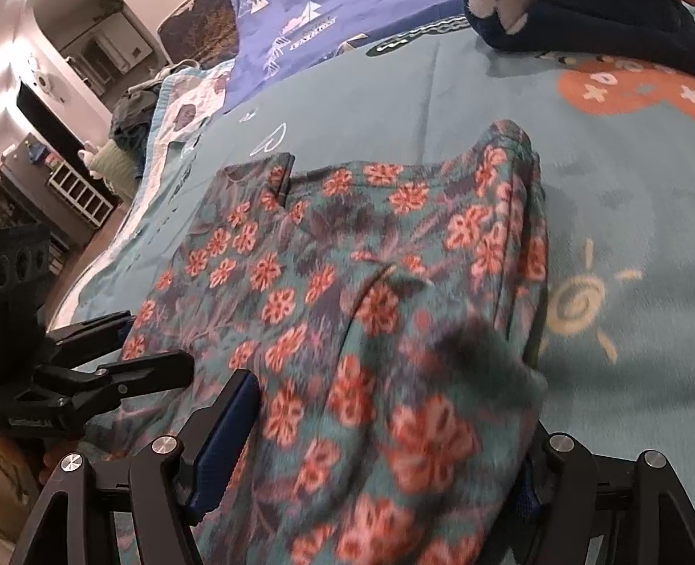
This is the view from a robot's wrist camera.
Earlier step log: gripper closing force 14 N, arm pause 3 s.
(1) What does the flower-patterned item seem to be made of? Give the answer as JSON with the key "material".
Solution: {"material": "fabric"}
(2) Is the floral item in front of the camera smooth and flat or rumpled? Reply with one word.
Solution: Rumpled
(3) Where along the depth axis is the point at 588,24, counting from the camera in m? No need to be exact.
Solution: I'd estimate 0.16 meters.
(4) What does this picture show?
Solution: Black gripper jaws are around a piece of floral-patterned cloth on a bed, with part of a room visible in the background.
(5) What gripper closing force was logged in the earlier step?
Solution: The logged gripper closing force was 14 N.
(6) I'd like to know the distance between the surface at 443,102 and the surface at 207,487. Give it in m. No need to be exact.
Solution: Straight line: 0.25 meters.
